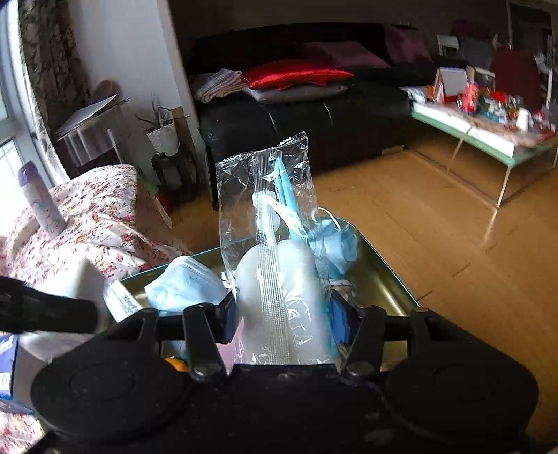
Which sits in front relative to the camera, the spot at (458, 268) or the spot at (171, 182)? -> spot at (458, 268)
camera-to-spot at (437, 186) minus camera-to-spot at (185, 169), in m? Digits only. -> -0.158
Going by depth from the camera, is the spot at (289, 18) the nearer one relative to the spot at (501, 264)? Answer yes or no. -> no
